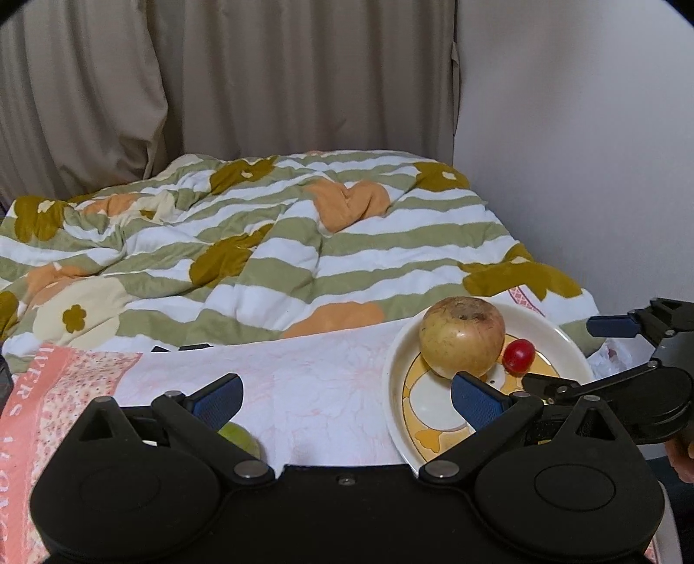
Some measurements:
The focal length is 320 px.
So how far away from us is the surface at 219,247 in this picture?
0.674 metres
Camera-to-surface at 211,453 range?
0.066 metres
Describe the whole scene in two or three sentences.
A black gripper with blue pads reaches over a table covered with a white and pink patterned cloth, where a round plate holds a large yellowish-brown fruit and a small red one, and a green round object is partly hidden behind the gripper. Another black gripper and part of a hand show at the right edge. Behind the table is a bed with a green and white striped, flower-patterned cover, in front of grey-brown curtains and a plain pale wall.
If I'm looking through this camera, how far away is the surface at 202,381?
0.273 metres
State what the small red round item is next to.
A larger yellowish-brown round fruit
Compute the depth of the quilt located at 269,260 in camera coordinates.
0.603 metres
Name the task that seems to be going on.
Moving fruit with grippers, perhaps onto the plate
